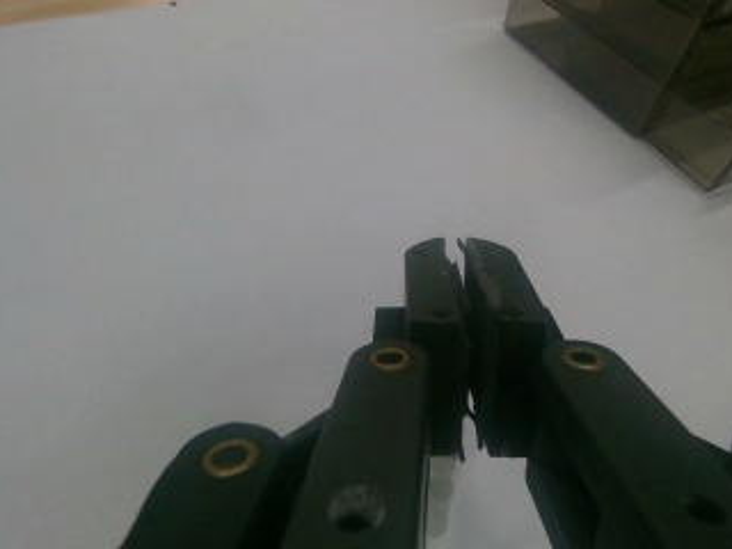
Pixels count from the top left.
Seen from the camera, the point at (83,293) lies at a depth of 0.204 metres.
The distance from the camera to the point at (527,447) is 0.083 metres.
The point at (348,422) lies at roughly 0.062 metres from the camera.
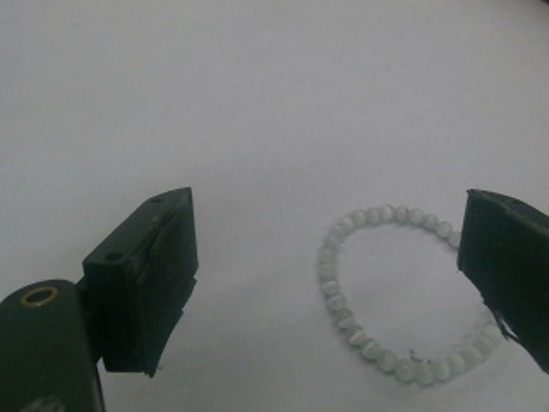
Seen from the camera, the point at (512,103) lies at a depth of 0.194 metres.
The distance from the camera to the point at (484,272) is 0.086 metres.
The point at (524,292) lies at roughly 0.074 metres from the camera.
